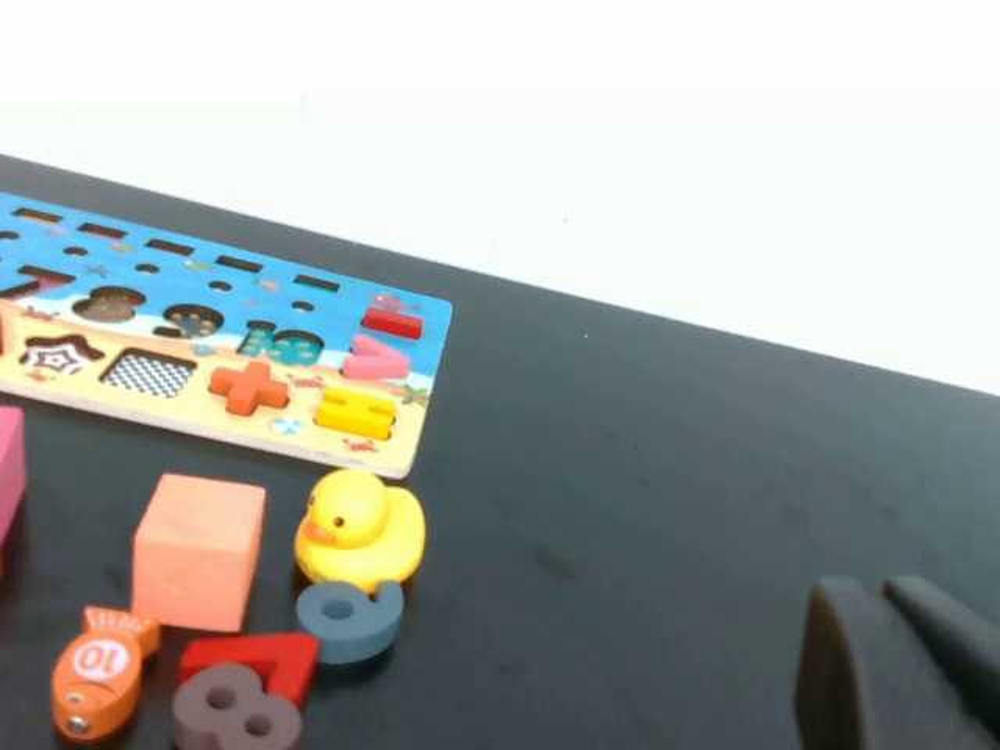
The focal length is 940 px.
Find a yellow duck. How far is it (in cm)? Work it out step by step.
Location: (358, 530)
Edge pixels: (303, 517), (424, 547)
Size in the image = √((424 − 303)² + (547 − 517)²) = 125 px
True size ≈ 4.4 cm
Depth = focal length × true size / size in the image = 940 × 4.4 / 125 = 33.1 cm
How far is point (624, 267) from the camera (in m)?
0.579
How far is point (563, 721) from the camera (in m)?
0.300
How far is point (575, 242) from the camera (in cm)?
57.2
